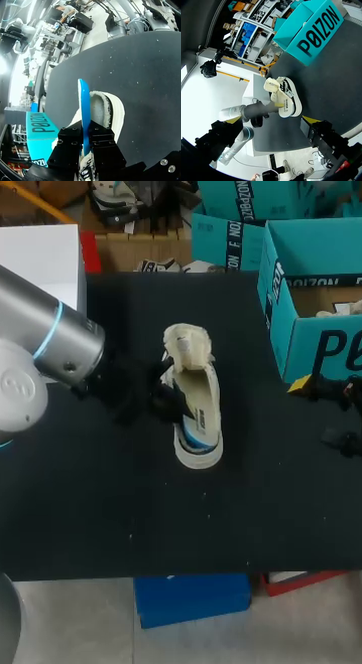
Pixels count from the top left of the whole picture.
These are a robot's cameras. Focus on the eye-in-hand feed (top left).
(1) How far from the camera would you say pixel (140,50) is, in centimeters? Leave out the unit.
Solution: 12.6
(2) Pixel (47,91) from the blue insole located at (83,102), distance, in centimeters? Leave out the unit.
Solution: 57.8
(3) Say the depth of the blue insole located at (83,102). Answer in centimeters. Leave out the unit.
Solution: 9.4
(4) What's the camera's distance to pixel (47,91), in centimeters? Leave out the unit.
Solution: 56.7
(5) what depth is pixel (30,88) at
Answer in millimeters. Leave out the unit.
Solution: 3798
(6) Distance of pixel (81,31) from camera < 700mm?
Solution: no
